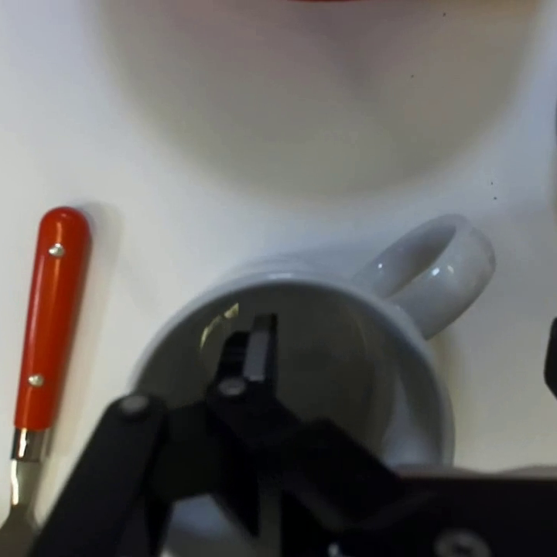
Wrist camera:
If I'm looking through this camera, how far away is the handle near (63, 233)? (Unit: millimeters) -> 216 millimeters.
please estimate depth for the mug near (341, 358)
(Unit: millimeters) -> Roughly 219 millimeters.
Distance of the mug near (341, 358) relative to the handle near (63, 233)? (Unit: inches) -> About 4.6 inches.
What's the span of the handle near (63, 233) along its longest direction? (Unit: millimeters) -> It measures roughly 90 millimeters.
